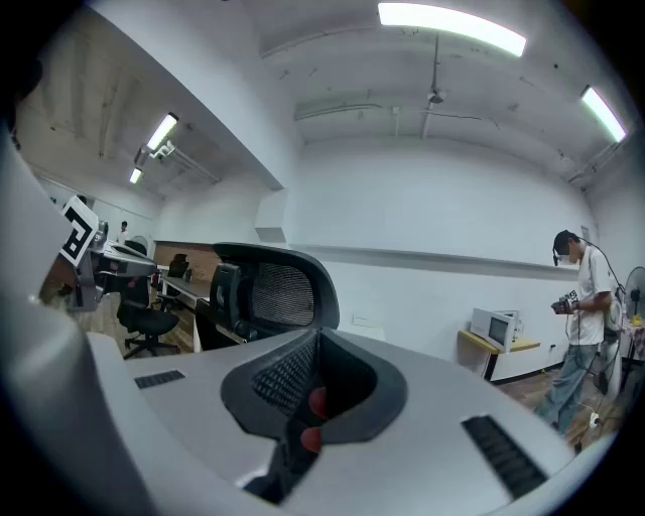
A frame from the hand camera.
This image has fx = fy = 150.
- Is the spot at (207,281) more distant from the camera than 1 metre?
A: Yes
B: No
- A
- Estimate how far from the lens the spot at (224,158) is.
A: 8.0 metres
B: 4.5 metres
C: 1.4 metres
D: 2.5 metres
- D
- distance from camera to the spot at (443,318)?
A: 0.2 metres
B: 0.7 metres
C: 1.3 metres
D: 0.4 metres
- C
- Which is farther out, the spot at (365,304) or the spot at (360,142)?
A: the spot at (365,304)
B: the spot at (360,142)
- B
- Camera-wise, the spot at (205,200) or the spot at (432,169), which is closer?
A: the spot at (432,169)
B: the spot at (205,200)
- A
